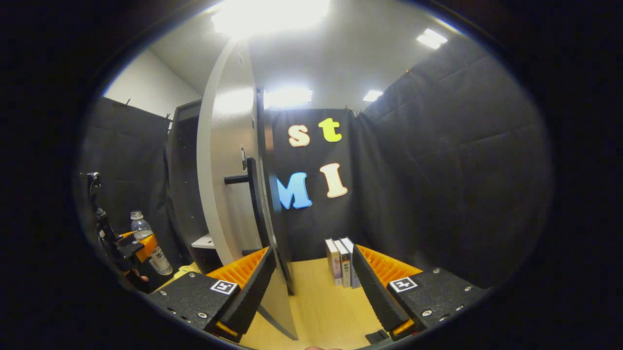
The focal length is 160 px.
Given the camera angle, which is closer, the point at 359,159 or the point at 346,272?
the point at 346,272

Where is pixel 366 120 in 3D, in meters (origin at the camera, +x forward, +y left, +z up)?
(1.153, -0.442, 0.502)

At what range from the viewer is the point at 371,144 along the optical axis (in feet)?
3.585

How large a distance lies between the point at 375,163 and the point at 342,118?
2.055 ft

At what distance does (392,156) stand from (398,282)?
3.264ft

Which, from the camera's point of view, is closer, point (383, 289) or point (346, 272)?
point (383, 289)

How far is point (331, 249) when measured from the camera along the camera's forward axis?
1.683ft

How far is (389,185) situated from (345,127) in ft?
2.376

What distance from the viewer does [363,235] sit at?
1.039m

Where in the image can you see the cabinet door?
(229, 160)

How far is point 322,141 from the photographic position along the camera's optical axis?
4.084ft

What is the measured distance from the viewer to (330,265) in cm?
56.4

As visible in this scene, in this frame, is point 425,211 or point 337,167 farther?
point 337,167

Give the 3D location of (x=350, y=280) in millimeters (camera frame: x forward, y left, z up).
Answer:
(475, -157, -476)

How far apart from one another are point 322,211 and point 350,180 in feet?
1.145

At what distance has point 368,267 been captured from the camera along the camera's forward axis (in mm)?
93

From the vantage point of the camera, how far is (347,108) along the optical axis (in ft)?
4.709

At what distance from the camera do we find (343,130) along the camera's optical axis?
1322 millimetres
